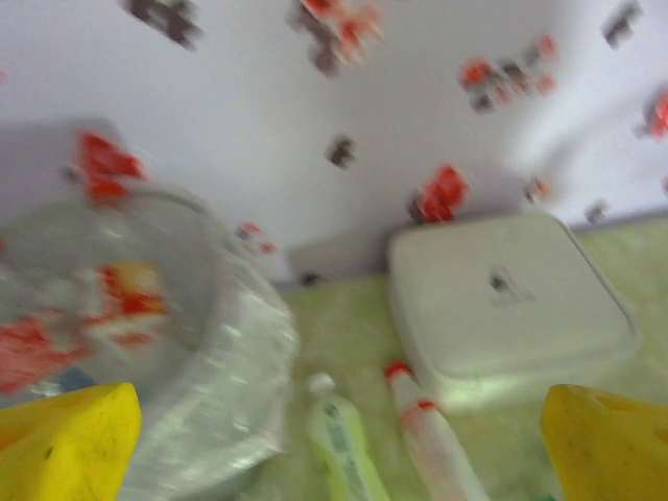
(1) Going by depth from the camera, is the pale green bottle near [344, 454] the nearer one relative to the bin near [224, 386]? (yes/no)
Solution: No
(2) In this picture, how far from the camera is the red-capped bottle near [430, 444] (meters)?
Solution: Around 0.434 m
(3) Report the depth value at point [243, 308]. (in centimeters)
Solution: Around 28.4 cm
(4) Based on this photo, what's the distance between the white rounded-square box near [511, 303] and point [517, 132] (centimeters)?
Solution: Around 21.9 cm
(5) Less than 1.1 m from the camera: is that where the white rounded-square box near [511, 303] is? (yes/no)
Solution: Yes
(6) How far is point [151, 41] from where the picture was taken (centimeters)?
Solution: Around 36.6 cm
